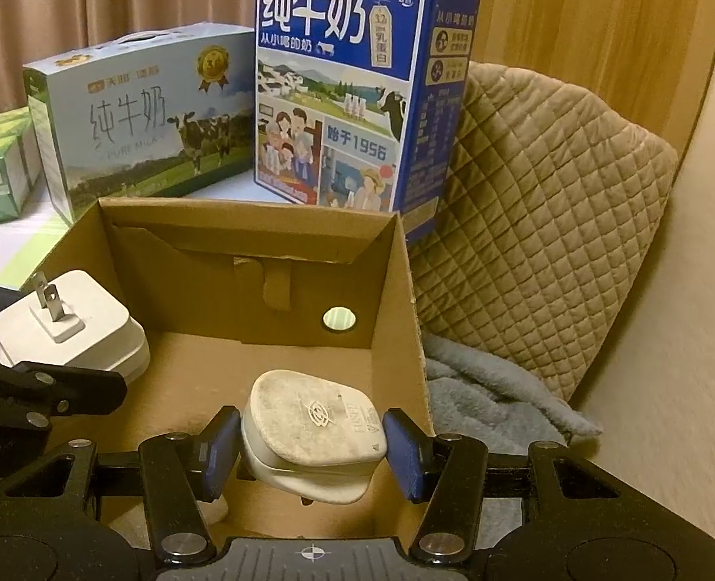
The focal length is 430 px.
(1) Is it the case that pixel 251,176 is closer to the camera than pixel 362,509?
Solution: No.
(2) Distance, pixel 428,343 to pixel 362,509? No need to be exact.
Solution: 39 cm.
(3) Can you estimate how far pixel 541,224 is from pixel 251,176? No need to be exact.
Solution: 40 cm.
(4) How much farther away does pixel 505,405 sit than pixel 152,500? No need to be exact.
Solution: 57 cm.
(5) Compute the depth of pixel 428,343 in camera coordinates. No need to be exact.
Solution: 63 cm.
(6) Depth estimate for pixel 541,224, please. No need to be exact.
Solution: 56 cm.
